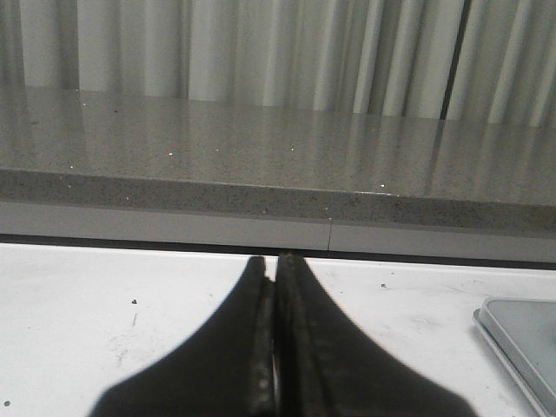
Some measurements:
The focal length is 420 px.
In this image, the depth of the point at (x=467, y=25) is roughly 42.4in.
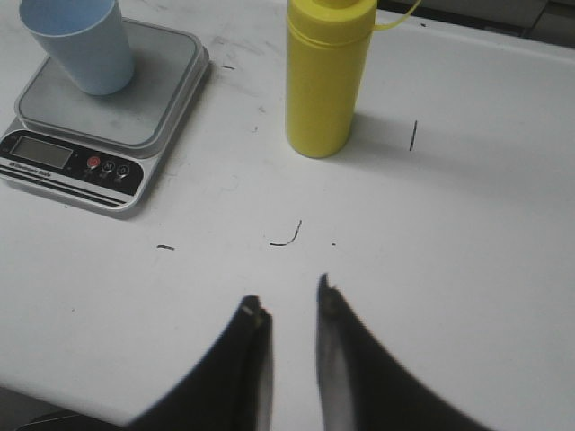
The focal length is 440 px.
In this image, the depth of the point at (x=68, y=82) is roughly 16.6in.
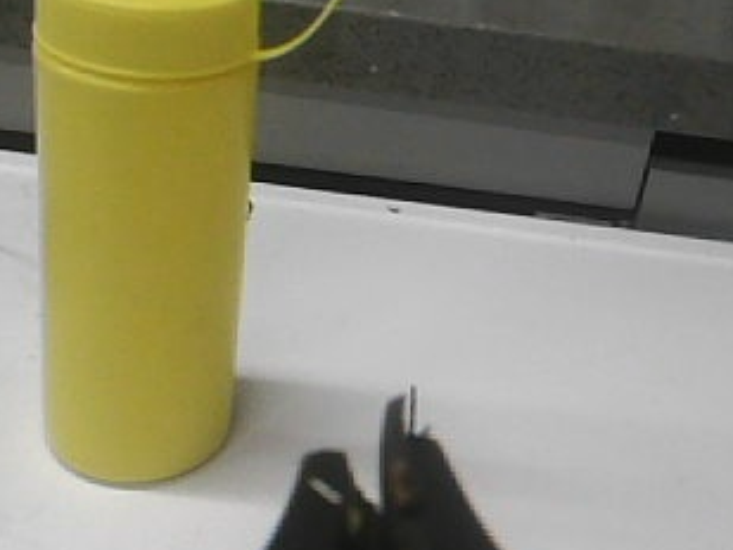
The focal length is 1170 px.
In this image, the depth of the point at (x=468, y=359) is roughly 18.2in.
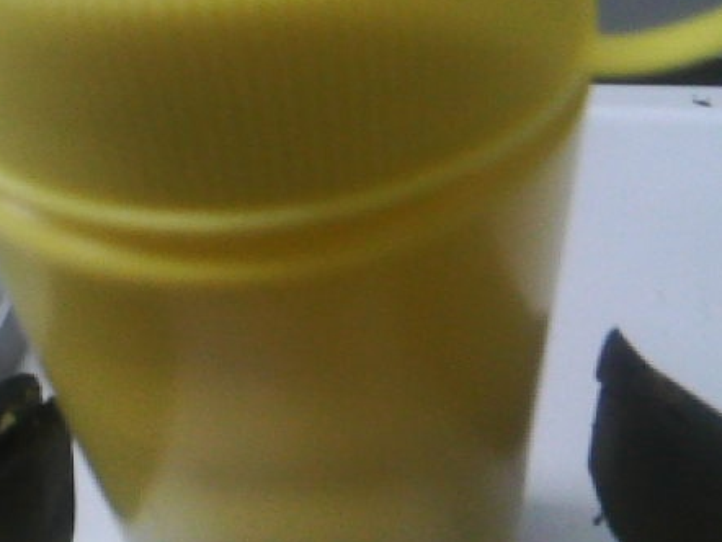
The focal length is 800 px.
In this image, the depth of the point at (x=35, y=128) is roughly 3.0in.
